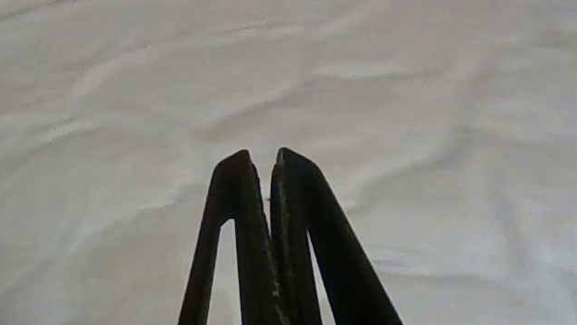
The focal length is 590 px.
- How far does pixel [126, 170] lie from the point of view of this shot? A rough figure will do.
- Roughly 26 in.
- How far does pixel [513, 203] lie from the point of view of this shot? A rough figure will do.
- Roughly 24 in.
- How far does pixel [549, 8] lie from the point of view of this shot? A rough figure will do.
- Roughly 32 in.
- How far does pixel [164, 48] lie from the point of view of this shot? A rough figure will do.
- Roughly 32 in.
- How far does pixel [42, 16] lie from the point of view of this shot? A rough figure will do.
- Roughly 34 in.
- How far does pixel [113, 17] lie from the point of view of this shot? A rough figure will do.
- Roughly 34 in.
